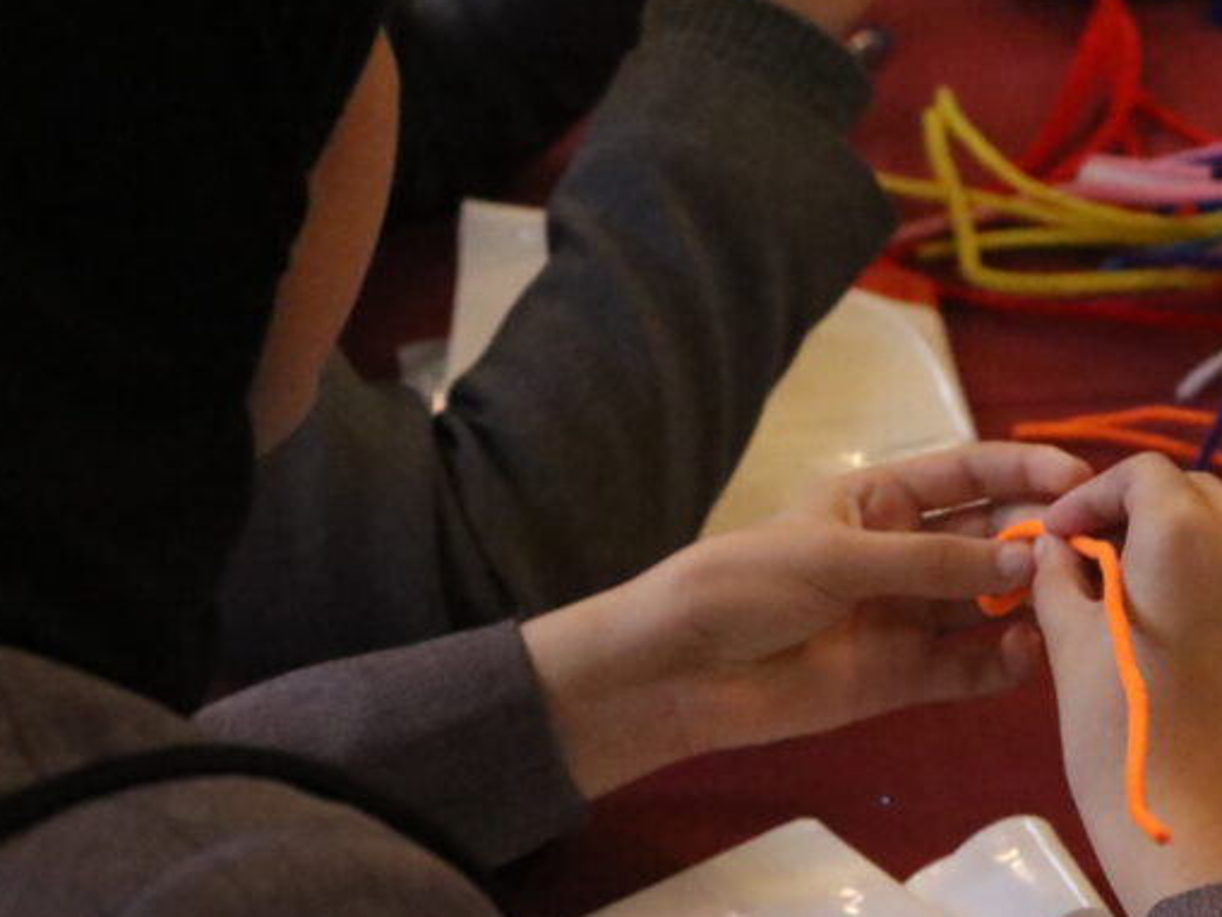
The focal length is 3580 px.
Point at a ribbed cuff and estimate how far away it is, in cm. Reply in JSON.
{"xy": [764, 44], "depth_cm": 120.5}
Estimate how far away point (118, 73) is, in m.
0.76
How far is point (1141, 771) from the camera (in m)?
0.92
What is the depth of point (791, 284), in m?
1.18
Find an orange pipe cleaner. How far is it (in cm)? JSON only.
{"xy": [1119, 663], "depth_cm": 93.7}
